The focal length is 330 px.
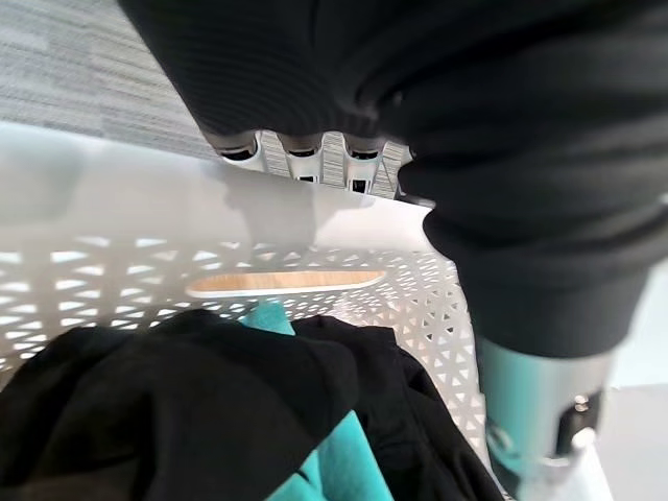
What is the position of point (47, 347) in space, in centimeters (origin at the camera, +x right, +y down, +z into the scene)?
(-9.2, 2.4, 10.1)

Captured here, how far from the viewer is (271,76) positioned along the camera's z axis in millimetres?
66

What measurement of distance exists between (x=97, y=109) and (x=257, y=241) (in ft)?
2.331

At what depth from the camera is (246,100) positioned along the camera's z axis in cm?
7.6

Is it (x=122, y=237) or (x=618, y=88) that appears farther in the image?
(x=122, y=237)

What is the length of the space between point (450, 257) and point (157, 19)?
67mm

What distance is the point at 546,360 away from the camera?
0.062 meters

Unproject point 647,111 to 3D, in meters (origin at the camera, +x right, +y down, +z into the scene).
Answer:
(0.039, -0.020, 0.041)

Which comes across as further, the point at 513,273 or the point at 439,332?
the point at 439,332

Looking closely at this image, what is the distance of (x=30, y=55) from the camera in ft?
1.737

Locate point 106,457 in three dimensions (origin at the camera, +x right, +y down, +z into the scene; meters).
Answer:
(-0.055, 0.044, 0.076)

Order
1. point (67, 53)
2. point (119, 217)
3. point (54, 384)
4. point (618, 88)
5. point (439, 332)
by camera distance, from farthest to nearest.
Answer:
point (67, 53) → point (439, 332) → point (54, 384) → point (119, 217) → point (618, 88)

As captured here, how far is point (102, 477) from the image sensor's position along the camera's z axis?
0.245ft

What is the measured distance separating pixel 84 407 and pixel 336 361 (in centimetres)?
7.3

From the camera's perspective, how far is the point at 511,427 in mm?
78

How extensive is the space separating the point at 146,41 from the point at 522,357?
9.6 cm

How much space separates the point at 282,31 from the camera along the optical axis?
55mm

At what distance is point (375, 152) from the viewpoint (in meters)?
0.131

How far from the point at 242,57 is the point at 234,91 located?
0.011 m

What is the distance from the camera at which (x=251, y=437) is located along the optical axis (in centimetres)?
8.5

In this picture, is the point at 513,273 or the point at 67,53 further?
the point at 67,53

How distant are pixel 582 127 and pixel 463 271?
0.029 metres

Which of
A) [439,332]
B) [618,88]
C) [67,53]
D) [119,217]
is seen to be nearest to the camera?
[618,88]
